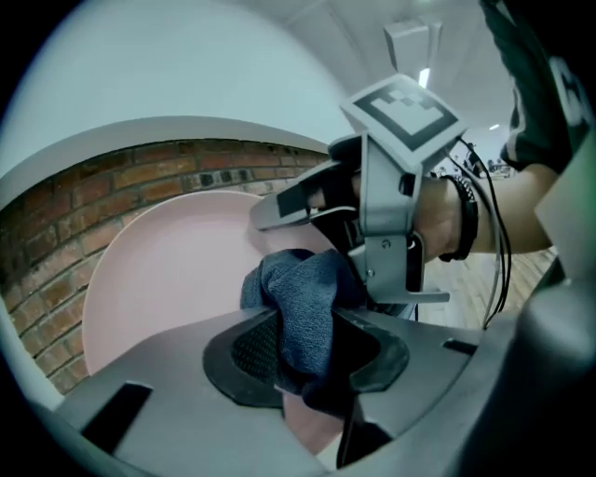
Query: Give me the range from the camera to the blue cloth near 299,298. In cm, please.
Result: It's about 7.6 centimetres away.
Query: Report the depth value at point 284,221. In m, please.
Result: Roughly 0.111 metres from the viewpoint.
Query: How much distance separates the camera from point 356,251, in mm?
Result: Estimated at 97 millimetres.
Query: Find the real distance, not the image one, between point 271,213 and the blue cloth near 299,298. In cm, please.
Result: ~7.4 centimetres
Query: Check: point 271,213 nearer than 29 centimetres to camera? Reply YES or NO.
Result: YES
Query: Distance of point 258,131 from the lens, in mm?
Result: Approximately 382 millimetres.
